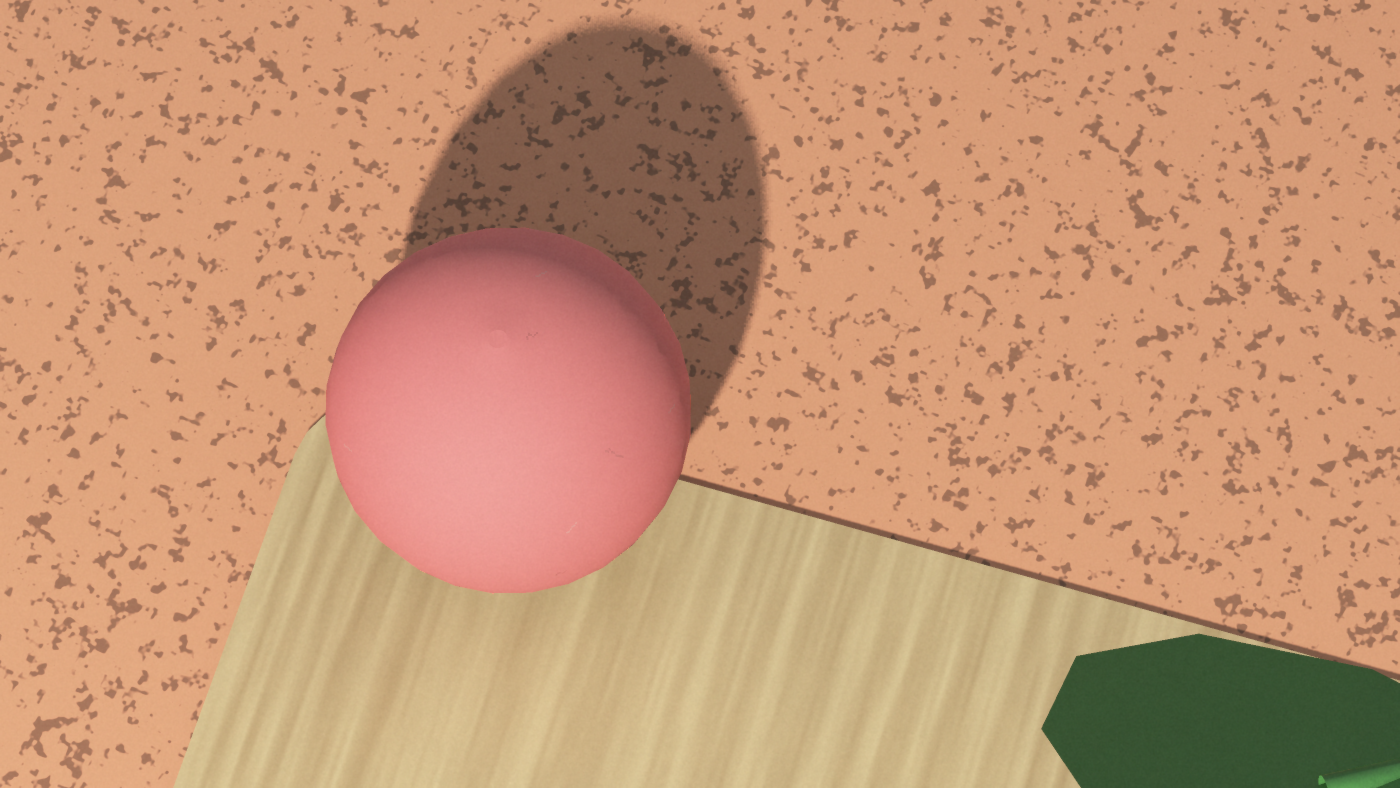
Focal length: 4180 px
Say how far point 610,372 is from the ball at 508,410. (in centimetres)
about 1.7 cm
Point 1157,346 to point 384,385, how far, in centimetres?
about 13.5 cm
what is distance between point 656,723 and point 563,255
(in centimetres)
about 7.8 cm
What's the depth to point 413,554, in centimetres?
about 63.8 cm
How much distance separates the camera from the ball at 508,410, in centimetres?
about 62.1 cm
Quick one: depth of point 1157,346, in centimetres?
about 68.4 cm
